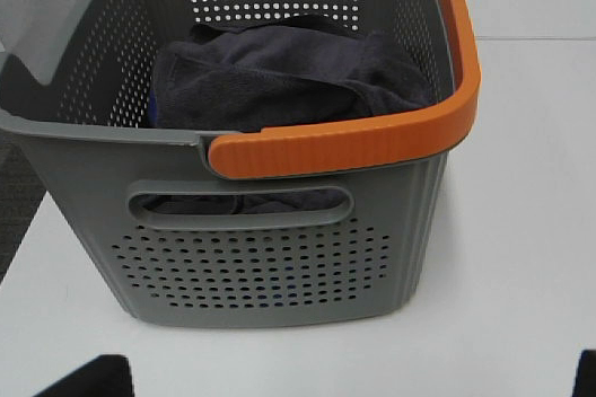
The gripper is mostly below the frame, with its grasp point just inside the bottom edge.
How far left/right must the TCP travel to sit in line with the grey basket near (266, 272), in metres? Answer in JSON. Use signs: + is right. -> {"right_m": -0.051}
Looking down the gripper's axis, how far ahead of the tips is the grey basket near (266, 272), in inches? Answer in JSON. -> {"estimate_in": 8.7}
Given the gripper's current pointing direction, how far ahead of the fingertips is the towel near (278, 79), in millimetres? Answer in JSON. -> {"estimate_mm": 313}
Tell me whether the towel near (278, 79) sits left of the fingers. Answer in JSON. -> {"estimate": true}
